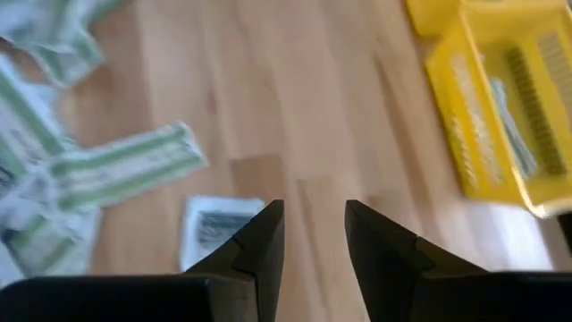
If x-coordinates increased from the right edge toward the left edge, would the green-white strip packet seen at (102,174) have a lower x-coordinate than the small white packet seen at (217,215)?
no
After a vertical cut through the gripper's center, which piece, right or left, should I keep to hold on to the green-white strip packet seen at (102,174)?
left
